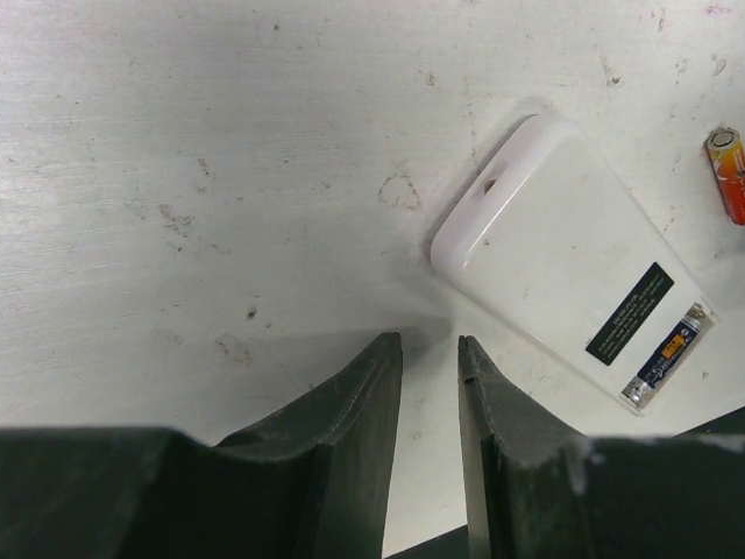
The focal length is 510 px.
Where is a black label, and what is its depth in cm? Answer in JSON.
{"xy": [634, 309], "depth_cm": 17.0}
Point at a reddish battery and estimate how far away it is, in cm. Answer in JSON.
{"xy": [724, 146], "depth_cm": 17.7}
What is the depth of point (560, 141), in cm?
12.7
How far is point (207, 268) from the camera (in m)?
0.118
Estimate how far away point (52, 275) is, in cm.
10.4
